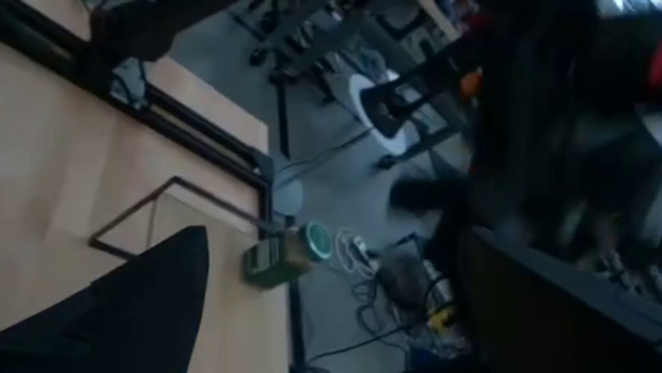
distance camera point (355, 222)
Roughly is fine. Say it as you would aloud.
nine feet

how far away is point (304, 26) from the camera in this shot
Roughly is fine. Say it as you would aloud.
nine feet

Give the 3D distance separating point (305, 174) and point (304, 26). Roughly is fine. Say it as you would aloud.
three feet

How far into the scene is point (290, 88), counting from the camera? Roughly is fine. Say it as you would aloud.
ten feet

